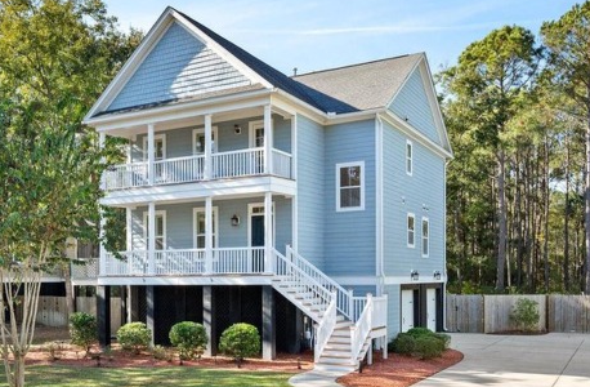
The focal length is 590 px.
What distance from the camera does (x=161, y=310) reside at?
18.5 m

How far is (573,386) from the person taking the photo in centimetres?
1190

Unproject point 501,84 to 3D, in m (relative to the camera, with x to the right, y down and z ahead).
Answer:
(12.35, -6.41, 36.33)

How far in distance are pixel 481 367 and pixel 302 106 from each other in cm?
897

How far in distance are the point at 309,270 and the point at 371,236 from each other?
7.49 ft

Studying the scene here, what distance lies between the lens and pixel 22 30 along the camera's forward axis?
2371 cm

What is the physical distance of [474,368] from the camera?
14.5m

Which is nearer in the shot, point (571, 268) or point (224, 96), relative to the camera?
point (224, 96)

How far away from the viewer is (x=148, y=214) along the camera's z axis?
18247 mm

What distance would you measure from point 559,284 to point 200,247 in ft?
111

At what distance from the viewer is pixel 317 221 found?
18.8 metres

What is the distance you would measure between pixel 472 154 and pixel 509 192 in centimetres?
985

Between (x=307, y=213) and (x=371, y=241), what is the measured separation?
219 cm

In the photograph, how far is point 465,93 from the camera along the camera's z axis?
35385mm

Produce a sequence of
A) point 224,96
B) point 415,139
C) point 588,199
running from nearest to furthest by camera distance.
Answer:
point 224,96
point 415,139
point 588,199

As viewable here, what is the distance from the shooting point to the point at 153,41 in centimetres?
1998

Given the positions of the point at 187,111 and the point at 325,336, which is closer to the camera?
the point at 325,336

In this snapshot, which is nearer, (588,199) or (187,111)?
(187,111)

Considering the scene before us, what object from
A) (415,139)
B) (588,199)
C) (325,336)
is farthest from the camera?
(588,199)

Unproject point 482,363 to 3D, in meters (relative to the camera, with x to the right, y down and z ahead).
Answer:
(4.97, 4.51, 15.32)

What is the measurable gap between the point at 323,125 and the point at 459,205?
24762 millimetres

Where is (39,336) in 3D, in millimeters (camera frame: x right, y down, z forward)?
(-10300, 5731, 22891)

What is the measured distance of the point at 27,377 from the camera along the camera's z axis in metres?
13.2
